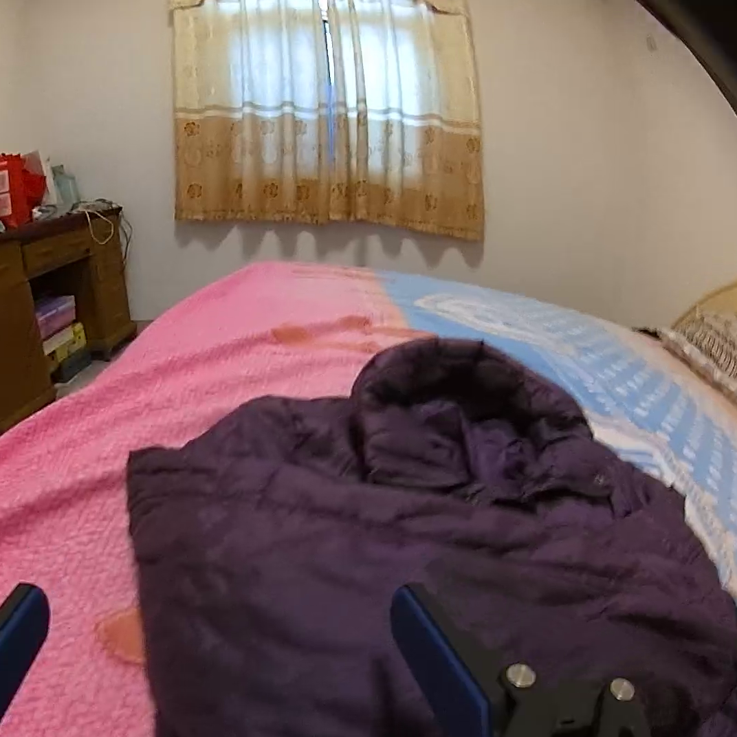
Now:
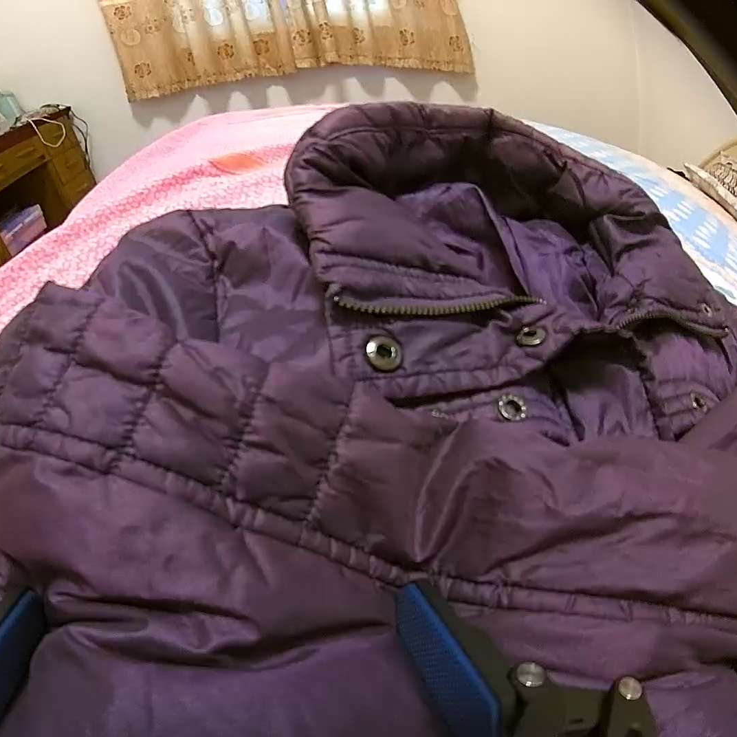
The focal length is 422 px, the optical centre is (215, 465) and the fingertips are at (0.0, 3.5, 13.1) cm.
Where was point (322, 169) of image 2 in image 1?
[375, 393]
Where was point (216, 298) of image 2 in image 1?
[298, 460]
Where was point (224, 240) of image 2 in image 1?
[307, 428]
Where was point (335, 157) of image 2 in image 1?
[383, 386]
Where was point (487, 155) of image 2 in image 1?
[473, 374]
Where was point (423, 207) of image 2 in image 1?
[425, 416]
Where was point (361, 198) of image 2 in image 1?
[394, 413]
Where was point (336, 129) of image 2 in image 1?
[387, 366]
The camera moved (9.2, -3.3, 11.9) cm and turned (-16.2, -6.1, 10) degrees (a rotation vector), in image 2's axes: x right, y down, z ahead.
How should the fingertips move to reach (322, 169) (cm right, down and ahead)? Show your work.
Same point in image 1: (375, 393)
Lens distortion: large, but it has little effect on this depth
Without the rotation = (375, 393) rotated by (16.2, 6.1, -10) degrees = (421, 216)
Parallax in x = 421 - 322 = 99 px
Pixels from centre = 421 - 215 = 206 px
Depth = (focal length · move right - pixels from centre · move ahead) / parallax = (422 · 9.2 - 206 · 11.9) / 99 = (3882.4 - 2451.4) / 99 = 1431 / 99 = 14.5 cm
Right of the camera ≈ 4.6 cm
Down from the camera ≈ -12.8 cm
From the fingertips = (right, down, depth) - fingertips = (4.6, -12.8, 14.5) - (0.0, 3.5, 13.1) = (4.6, -16.3, 1.4) cm
Between the fingers? no
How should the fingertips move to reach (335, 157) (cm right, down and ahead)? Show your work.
Same point in image 1: (383, 386)
Lens distortion: too large to triangulate
Depth ≈ 14.9 cm
Right of the camera ≈ 5.5 cm
Down from the camera ≈ -14.1 cm
From the fingertips = (right, down, depth) - fingertips = (5.5, -14.1, 14.9) - (0.0, 3.5, 13.1) = (5.5, -17.6, 1.8) cm
Between the fingers? no
